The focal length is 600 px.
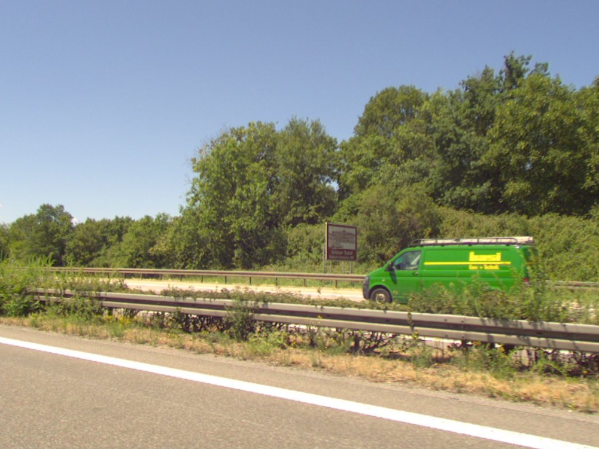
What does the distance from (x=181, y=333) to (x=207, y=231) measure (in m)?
33.4

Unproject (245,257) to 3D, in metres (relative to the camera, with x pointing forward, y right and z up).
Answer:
(43.75, -4.03, -2.38)

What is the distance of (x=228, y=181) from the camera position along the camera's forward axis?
45.3 m

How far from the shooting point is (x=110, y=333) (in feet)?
37.1

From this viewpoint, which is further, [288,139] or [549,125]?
[288,139]

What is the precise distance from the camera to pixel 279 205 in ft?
169

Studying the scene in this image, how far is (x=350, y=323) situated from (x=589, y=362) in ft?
9.96

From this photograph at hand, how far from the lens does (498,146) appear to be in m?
34.4

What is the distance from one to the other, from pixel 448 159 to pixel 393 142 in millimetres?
6849

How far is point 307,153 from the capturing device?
165 ft

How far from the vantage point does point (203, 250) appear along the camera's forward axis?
143 feet

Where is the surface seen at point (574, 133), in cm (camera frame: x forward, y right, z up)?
(3251, 1419, 457)

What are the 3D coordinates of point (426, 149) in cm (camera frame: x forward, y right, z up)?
(4226, 869, 499)

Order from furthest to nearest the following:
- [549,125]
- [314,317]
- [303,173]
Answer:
1. [303,173]
2. [549,125]
3. [314,317]

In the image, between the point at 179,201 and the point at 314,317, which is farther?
the point at 179,201

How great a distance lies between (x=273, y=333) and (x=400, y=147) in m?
35.2

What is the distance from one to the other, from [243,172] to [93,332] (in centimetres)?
3596

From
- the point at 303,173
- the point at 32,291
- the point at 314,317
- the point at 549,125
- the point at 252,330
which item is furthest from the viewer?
the point at 303,173

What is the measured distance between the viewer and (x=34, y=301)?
14.0 m

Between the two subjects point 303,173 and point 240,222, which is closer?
point 240,222

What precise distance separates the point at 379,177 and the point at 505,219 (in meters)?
10.3

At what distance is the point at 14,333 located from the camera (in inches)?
447

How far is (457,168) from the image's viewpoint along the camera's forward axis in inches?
1464
